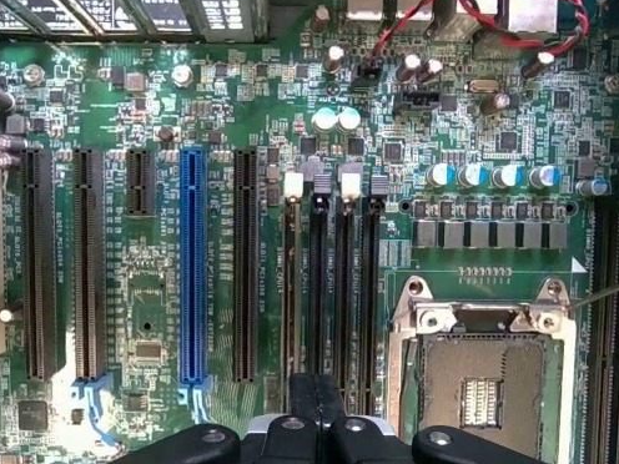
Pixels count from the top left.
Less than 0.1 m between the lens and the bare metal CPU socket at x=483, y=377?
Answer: No.
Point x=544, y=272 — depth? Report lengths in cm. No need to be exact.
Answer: 20 cm.
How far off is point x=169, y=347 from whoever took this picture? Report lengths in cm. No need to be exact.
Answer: 19 cm.
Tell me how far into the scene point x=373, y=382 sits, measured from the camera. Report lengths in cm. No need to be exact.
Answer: 20 cm.
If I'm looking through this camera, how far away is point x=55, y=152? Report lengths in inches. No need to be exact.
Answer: 7 in.
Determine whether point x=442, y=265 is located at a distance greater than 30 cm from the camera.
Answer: No.
